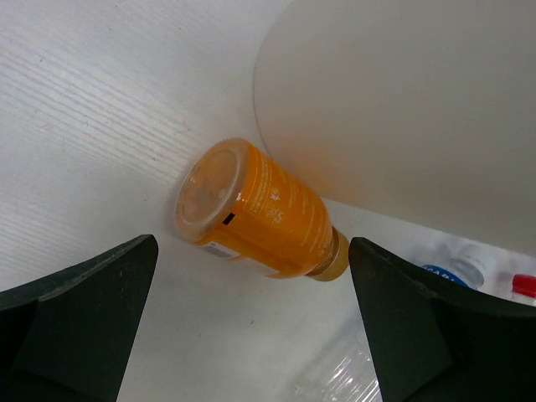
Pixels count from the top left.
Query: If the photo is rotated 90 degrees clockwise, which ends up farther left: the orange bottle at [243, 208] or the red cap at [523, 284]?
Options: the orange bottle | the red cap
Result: the red cap
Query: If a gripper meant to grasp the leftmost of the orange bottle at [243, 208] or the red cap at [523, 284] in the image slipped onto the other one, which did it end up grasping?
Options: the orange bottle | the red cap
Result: the red cap
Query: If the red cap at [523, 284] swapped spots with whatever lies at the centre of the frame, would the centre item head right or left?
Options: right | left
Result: right
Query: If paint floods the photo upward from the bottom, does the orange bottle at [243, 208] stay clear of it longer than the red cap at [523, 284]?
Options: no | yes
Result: yes
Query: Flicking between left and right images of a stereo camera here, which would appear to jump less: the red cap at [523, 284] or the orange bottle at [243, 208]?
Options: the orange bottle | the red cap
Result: the red cap
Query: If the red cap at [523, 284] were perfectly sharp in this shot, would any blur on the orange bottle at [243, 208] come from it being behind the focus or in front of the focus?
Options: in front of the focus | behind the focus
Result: in front of the focus
